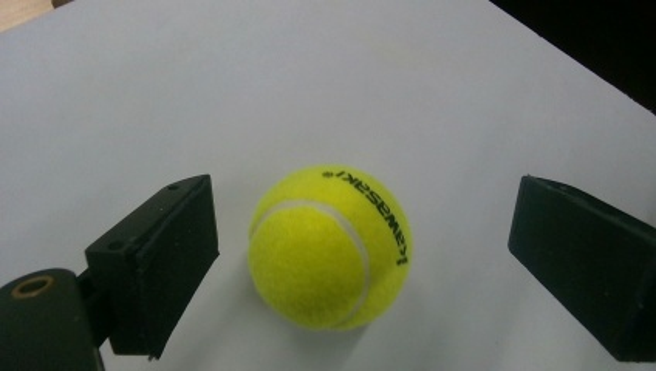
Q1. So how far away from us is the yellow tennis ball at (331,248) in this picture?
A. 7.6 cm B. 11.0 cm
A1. B

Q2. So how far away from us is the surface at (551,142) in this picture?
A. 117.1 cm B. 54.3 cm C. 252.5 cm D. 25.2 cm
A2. D

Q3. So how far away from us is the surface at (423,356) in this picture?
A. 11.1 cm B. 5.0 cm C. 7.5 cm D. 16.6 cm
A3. D

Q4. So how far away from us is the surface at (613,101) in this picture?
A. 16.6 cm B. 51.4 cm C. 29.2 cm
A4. C

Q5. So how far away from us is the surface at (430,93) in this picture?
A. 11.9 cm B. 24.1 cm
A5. B

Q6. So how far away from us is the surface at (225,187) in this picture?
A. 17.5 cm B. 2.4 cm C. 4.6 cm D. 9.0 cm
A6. A

